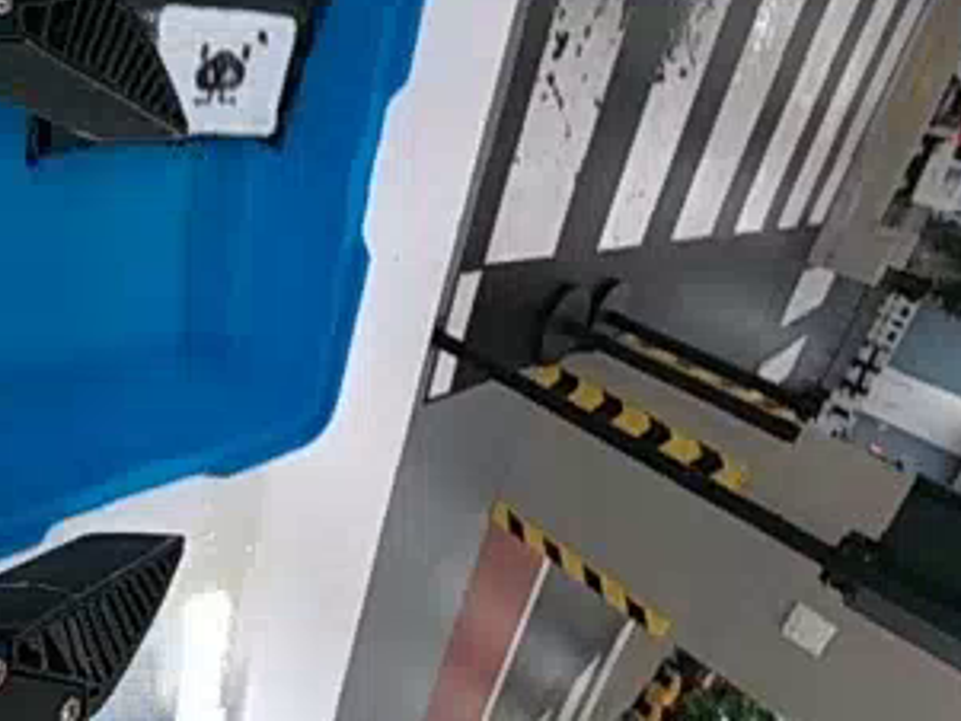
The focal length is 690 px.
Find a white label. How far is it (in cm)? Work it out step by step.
Position in the image: (225, 46)
Endpoints: (220, 132), (228, 11)
Apparent size = √((228 - 220)² + (132 - 11)²) = 121 px
Actual size ≈ 5.3 cm
Depth = focal length · actual size / apparent size = 690 · 5.3 / 121 = 30.2 cm
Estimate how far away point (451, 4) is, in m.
0.441
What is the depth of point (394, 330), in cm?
54.7
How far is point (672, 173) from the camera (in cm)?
283.5
